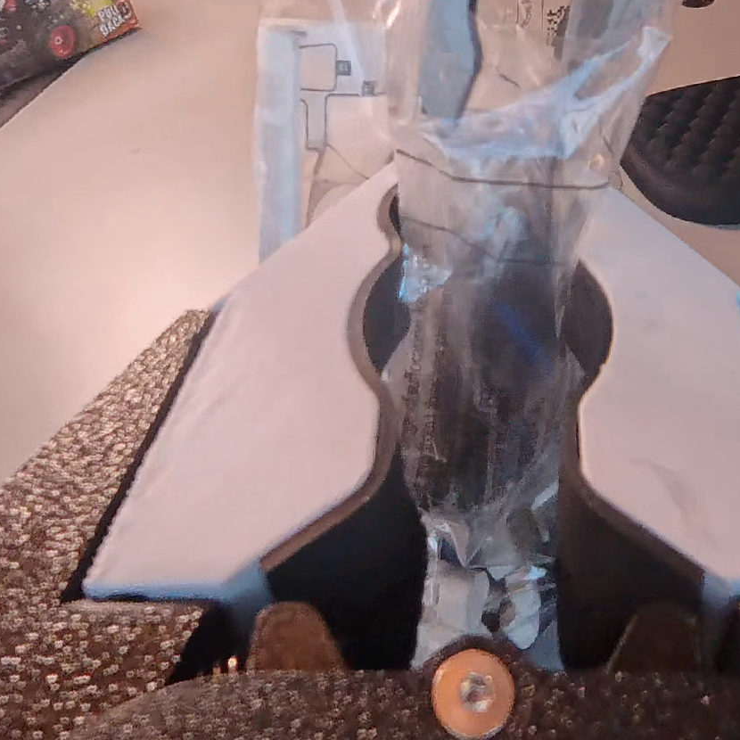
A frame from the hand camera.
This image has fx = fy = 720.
Please report the distance between the lens and the spot at (596,596). Use millimeters. Answer in JSON.
Answer: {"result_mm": 79}
Depth reading at the spot at (249,533)? Use millimeters. Answer in JSON.
Answer: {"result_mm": 74}
So how far away from us is the spot at (374,421) in this picture? Use millimeters. Answer in JSON.
Answer: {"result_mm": 82}
